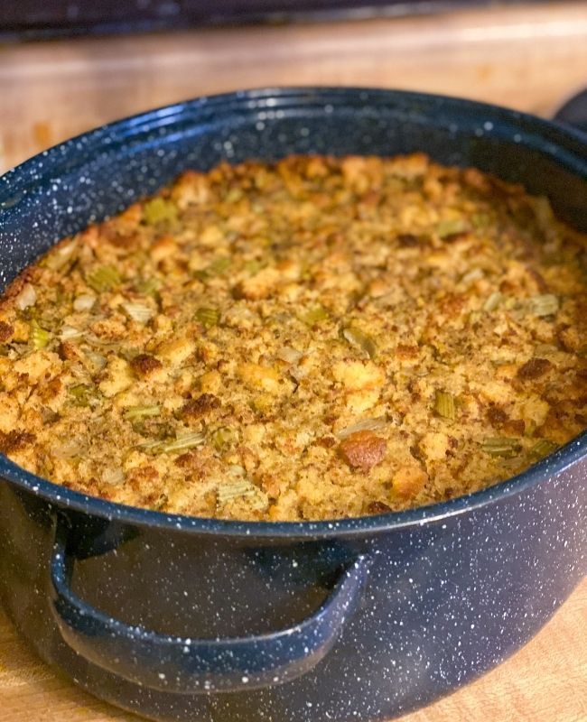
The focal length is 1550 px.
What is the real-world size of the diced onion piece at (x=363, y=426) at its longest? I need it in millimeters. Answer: It measures roughly 21 mm.
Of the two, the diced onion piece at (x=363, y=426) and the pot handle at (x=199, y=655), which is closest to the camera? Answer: The pot handle is nearer.
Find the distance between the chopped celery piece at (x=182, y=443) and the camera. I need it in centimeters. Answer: Maybe 61.2 cm.
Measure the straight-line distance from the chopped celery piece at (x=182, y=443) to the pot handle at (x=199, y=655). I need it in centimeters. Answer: They're about 11.2 cm apart.
